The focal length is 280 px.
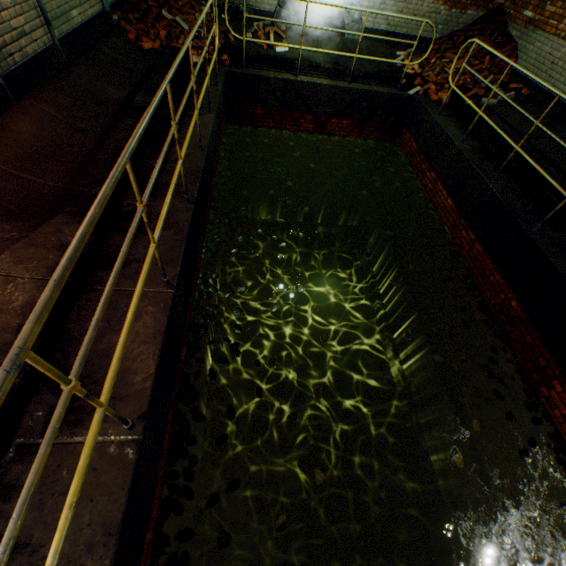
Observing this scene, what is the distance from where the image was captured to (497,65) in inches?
278

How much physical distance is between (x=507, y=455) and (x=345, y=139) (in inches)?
298

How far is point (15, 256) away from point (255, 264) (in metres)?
6.92

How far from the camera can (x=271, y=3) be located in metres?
7.20

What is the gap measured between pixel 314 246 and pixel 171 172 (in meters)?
6.77

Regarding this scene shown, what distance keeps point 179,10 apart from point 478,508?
1189 cm

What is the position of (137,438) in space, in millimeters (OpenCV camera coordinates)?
(-1007, 1074, 1959)

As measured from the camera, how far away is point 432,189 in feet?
20.8

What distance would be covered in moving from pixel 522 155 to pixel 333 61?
212 inches

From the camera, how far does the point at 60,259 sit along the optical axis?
2.62m

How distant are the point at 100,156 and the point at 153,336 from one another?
268 cm

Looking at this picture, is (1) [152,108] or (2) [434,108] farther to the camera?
(2) [434,108]

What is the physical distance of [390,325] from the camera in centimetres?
789

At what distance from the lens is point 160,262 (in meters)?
2.47

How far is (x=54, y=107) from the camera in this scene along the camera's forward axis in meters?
3.75

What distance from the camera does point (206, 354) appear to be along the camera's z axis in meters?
5.74

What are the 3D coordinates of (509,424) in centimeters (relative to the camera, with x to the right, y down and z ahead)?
(342, 213, 427)

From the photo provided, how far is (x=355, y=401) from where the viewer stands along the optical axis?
279 inches

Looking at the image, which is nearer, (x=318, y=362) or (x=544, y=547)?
(x=544, y=547)

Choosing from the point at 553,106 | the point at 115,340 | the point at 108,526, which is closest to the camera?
the point at 108,526

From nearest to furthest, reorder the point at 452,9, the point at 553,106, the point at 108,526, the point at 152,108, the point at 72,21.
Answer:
the point at 108,526, the point at 152,108, the point at 72,21, the point at 553,106, the point at 452,9

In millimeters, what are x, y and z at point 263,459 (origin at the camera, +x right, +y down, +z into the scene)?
(-414, 3840, 6160)
